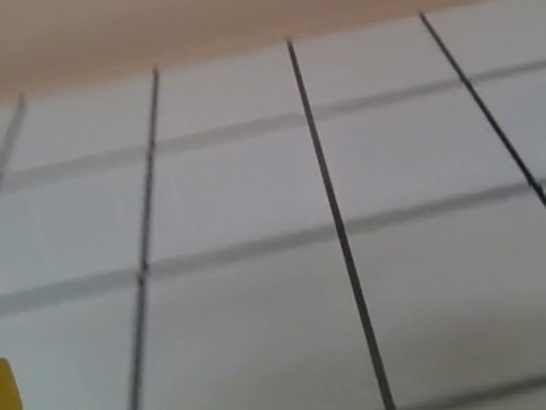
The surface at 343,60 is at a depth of 42 centimetres.
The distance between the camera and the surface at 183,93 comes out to 43 centimetres.
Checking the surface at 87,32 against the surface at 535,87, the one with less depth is the surface at 535,87.
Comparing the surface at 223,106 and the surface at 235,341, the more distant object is the surface at 223,106.
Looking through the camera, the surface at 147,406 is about 26 centimetres away.
